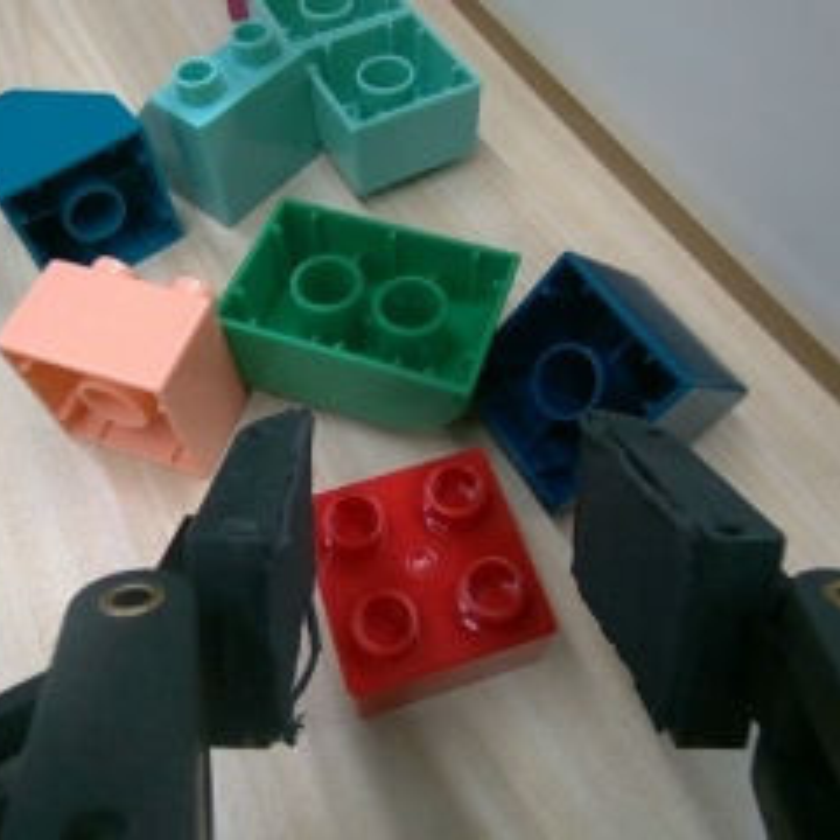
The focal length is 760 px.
After spinning the image half a turn, is the peach brick at <113, 358> on the right-hand side?
1) no
2) yes
Answer: 2
A curtain is lowered over the photo from its top edge. Which of the green brick at <372, 327> or the red brick at <435, 568> gets covered first?
1) the green brick
2) the red brick
Answer: 1
If you widened the canvas to add room next to the dark blue brick at <603, 372> on the side away from the peach brick at <113, 358>, which edge would you extend, right or left?
1) left
2) right
Answer: 2
In 'from the camera, the green brick at <372, 327> is on the ___ of the dark blue brick at <603, 372>', which option is incorrect, right or left?
1) right
2) left
Answer: 1
Ranked by vertical place in the image, with rank 1 nearest the top edge, which of the red brick at <435, 568> or the peach brick at <113, 358> has the lower-numbered rank?
1) the peach brick
2) the red brick
Answer: 1
